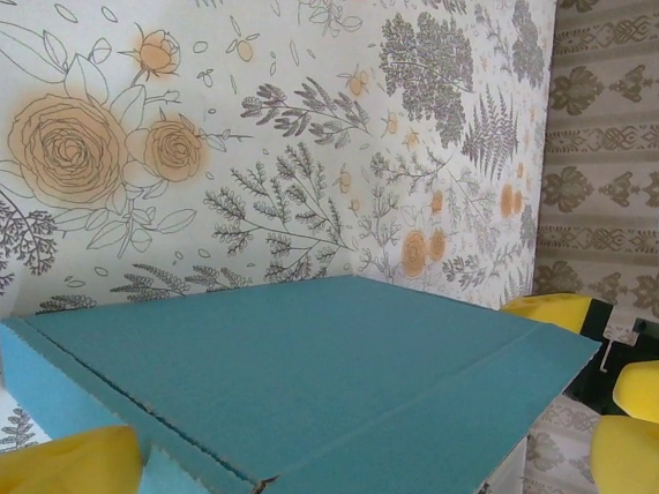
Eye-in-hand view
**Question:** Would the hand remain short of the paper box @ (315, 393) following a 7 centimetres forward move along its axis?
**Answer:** no

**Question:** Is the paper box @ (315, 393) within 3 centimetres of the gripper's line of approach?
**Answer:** yes

